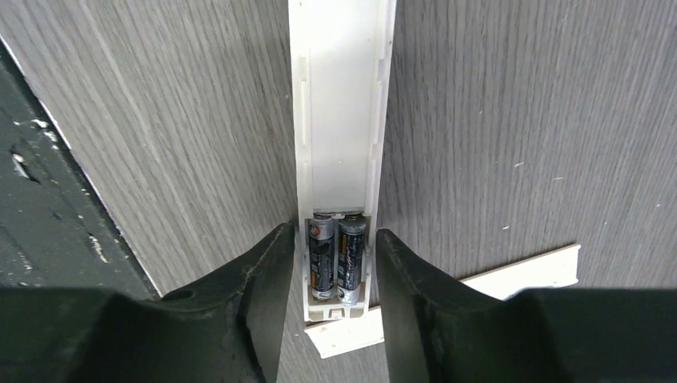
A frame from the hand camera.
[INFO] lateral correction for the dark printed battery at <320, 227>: left by 0.4 cm
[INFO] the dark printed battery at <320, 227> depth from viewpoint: 12.7 cm
